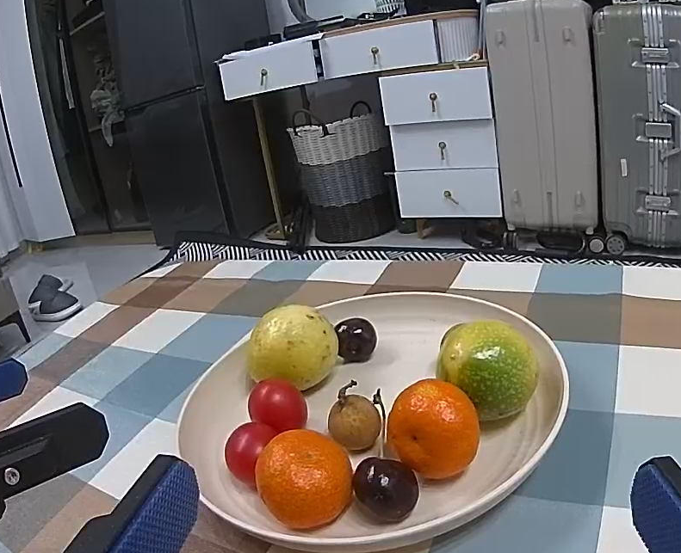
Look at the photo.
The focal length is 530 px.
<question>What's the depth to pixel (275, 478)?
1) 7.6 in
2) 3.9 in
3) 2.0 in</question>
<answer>1</answer>
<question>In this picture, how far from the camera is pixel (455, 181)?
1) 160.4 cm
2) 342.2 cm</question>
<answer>1</answer>
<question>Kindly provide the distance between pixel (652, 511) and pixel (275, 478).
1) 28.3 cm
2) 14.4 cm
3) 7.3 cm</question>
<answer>2</answer>
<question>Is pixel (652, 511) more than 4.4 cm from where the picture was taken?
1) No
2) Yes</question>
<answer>2</answer>
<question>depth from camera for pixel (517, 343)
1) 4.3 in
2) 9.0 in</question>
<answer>2</answer>
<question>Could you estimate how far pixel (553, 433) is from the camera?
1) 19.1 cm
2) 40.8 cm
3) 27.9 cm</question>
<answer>1</answer>
